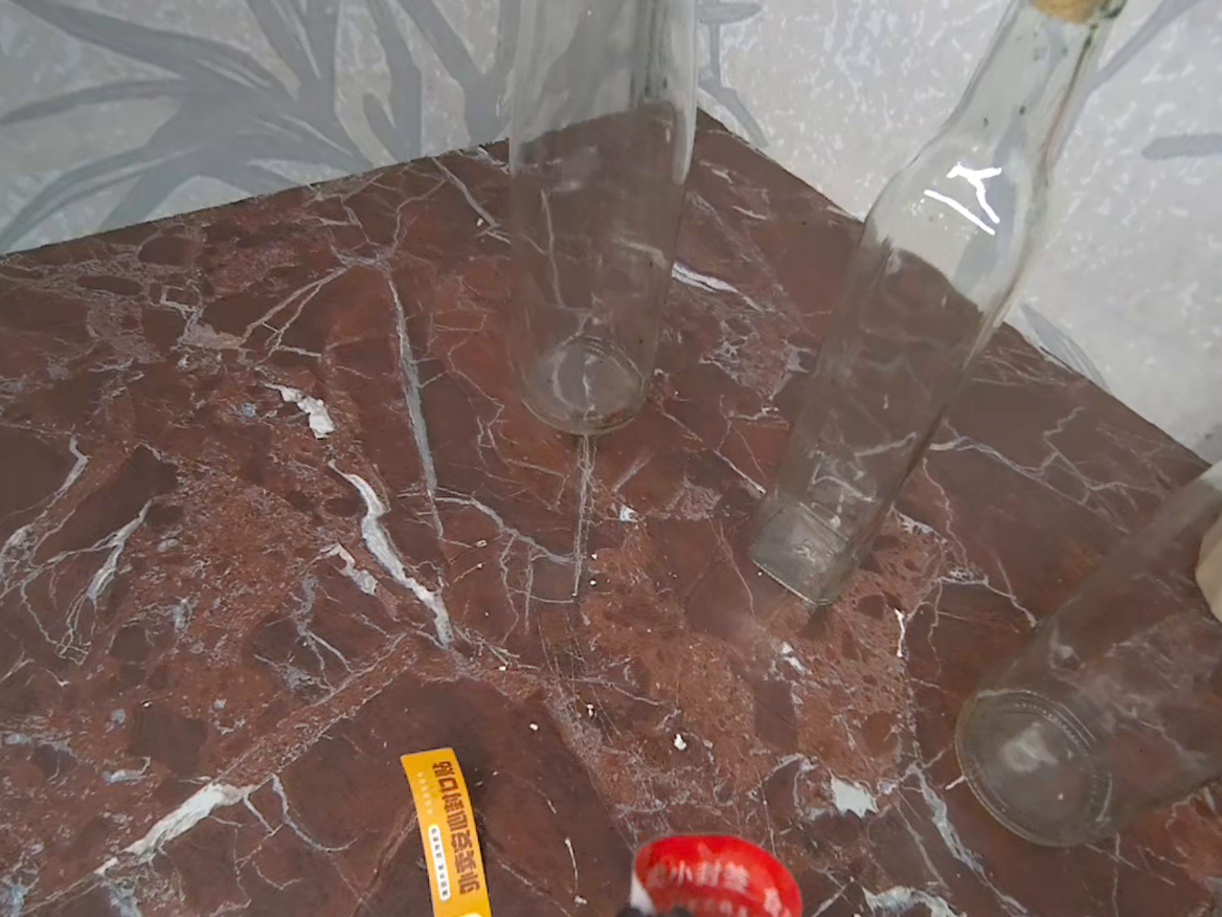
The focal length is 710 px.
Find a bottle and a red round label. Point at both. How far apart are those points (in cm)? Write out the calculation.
Bottle: at (954, 222), depth ≈ 22.9 cm
Red round label: at (709, 876), depth ≈ 10.7 cm
Gap in the image plane ≈ 16.9 cm
Depth gap = 22.9 − 10.7 = 12.2 cm
Distance = √(gap in the image plane² + depth gap²) = √(16.9² + 12.2²) = 20.8 cm
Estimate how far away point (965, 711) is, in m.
0.34
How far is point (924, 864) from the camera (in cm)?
29.8
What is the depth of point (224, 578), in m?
0.33
